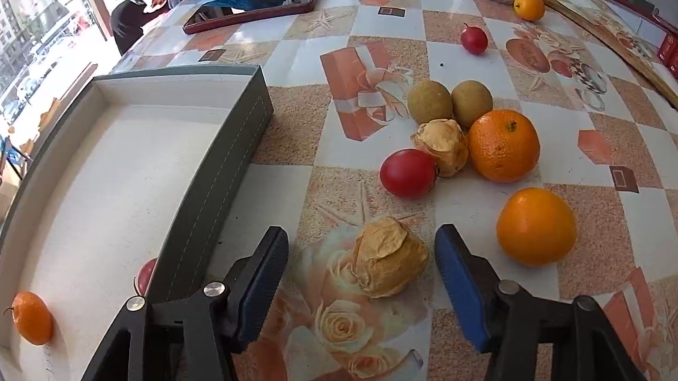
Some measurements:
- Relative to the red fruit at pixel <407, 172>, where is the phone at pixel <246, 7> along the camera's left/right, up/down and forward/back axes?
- Left 150mm, up 178mm, forward 152mm
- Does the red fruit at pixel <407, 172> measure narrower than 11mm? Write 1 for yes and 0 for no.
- 0
